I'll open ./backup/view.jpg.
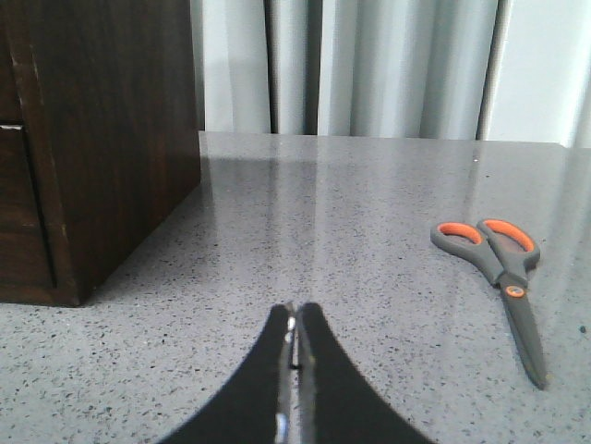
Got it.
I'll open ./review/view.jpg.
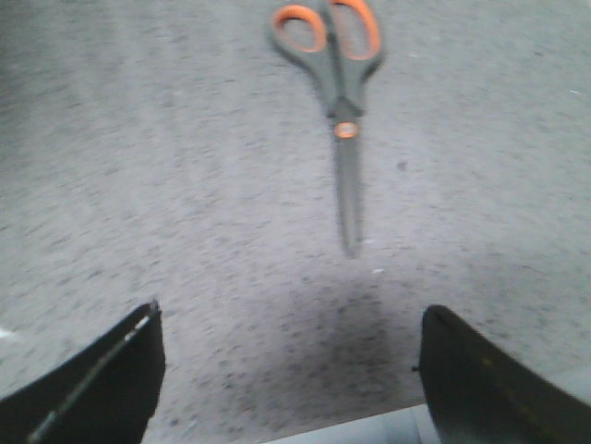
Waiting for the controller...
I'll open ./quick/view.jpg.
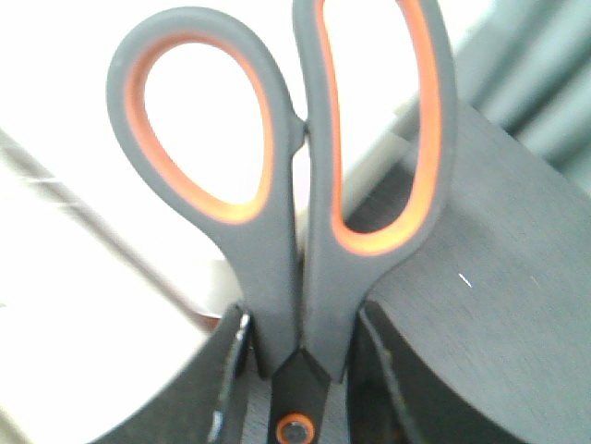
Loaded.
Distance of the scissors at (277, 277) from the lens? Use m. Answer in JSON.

{"result_m": 0.102}

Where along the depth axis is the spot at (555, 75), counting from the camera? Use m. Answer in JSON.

{"result_m": 0.534}

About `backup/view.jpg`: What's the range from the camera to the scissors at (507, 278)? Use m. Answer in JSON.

{"result_m": 0.313}

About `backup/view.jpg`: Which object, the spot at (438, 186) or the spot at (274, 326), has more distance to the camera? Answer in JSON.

{"result": "spot at (438, 186)"}

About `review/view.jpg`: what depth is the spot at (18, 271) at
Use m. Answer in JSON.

{"result_m": 0.239}

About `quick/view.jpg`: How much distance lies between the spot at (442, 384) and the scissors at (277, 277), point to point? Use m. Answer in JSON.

{"result_m": 0.040}

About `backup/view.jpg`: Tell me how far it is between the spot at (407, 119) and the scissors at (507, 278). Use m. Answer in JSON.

{"result_m": 0.451}

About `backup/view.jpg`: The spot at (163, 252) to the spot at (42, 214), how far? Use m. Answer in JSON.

{"result_m": 0.107}

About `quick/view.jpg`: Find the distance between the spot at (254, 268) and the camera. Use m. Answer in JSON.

{"result_m": 0.102}

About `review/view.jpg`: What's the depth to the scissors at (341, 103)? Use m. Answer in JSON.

{"result_m": 0.293}

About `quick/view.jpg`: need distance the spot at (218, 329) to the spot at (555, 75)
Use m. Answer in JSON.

{"result_m": 0.571}

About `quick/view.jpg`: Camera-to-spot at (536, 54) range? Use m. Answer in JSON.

{"result_m": 0.527}

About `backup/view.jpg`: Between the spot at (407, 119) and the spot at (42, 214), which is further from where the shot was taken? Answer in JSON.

{"result": "spot at (407, 119)"}

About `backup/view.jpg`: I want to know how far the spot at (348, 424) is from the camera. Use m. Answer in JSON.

{"result_m": 0.067}

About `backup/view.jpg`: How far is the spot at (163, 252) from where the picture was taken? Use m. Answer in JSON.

{"result_m": 0.354}

